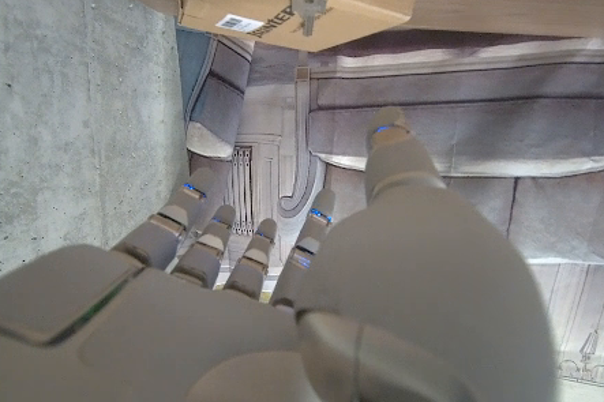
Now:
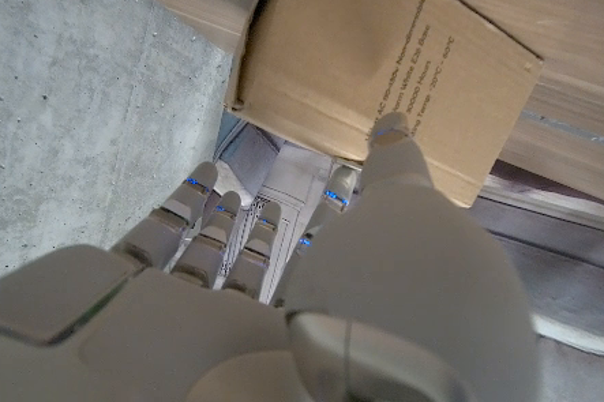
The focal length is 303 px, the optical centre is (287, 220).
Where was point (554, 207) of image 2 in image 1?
[502, 59]
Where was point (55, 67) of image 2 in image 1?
[9, 52]
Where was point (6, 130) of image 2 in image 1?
out of view
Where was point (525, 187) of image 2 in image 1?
[474, 49]
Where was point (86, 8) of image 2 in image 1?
out of view
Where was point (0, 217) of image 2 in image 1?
[4, 212]
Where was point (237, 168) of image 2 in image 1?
[210, 123]
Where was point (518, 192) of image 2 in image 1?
[469, 56]
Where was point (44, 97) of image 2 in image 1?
[8, 85]
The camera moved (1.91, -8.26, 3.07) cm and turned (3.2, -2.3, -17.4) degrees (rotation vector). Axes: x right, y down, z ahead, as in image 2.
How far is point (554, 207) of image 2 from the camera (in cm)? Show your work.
In image 1: (502, 59)
Lens distortion: small, but non-square pixels can throw off triangulation
Estimated depth ≈ 48.0 cm
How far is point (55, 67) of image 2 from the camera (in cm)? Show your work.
In image 1: (9, 52)
Lens distortion: small, but non-square pixels can throw off triangulation
Estimated depth ≈ 32.7 cm
